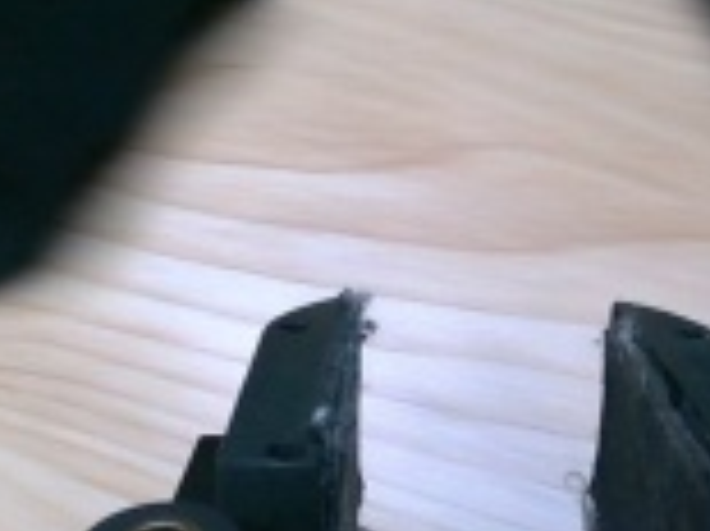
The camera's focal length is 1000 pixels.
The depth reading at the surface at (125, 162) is 18 centimetres.
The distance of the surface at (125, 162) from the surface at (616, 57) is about 9 centimetres.
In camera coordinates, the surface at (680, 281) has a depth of 15 centimetres.
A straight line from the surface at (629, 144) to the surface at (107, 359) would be 9 centimetres long.
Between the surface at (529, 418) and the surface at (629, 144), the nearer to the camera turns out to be the surface at (529, 418).
